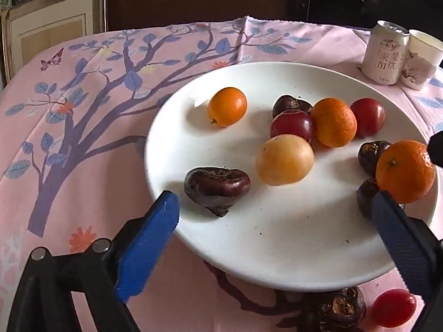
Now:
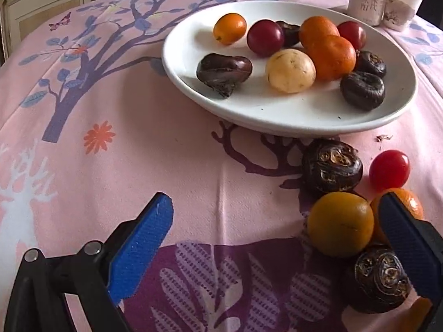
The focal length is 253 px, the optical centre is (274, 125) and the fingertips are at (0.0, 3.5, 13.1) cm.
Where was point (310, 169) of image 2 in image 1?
[309, 318]
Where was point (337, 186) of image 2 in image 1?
out of view
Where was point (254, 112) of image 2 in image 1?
[249, 253]
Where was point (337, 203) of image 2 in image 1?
out of view
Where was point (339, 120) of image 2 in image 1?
[346, 249]
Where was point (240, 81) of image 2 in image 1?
[234, 200]
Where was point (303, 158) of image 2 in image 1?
[303, 301]
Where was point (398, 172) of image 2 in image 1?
[401, 315]
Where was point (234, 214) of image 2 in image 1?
out of view
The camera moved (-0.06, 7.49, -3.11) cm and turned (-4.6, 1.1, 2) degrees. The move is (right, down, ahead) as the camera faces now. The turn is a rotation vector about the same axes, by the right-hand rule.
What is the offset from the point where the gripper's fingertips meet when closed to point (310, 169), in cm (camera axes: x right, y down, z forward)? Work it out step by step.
Match in image 1: (309, 318)
Lens distortion: too large to triangulate
Depth ~ 15.5 cm
Right of the camera = (x - centre x) * depth / focal length = (310 - 274) * 15.5 / 253 = 2.2 cm
Down from the camera = (y - centre y) * depth / focal length = (169 - 125) * 15.5 / 253 = 2.7 cm
Offset = (right, down, depth) - fingertips = (2.2, 2.7, 15.5) - (0.0, 3.5, 13.1) = (2.2, -0.8, 2.4) cm
Would closing now pinch that exact spot? no
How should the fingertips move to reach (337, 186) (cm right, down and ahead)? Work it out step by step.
Match in image 1: out of view, so can't triangulate
Depth ~ 14.7 cm
Right of the camera ~ 3.8 cm
Down from the camera ~ 3.7 cm
Offset = (right, down, depth) - fingertips = (3.8, 3.7, 14.7) - (0.0, 3.5, 13.1) = (3.8, 0.2, 1.6) cm
Would closing now pinch that exact spot? maybe
